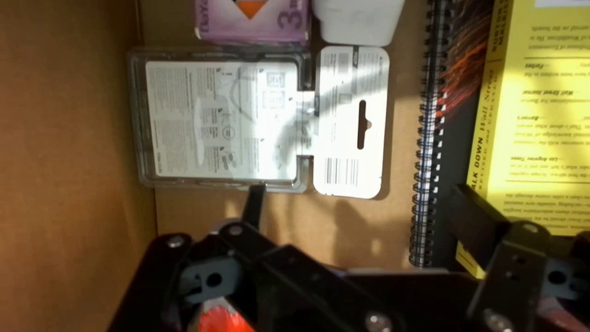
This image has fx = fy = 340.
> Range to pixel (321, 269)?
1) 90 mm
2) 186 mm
1
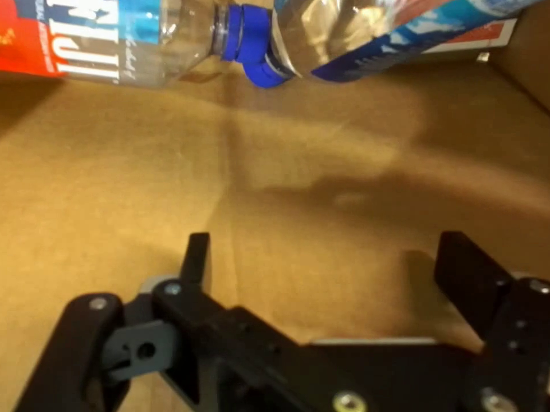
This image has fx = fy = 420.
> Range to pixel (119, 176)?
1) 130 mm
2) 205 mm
2
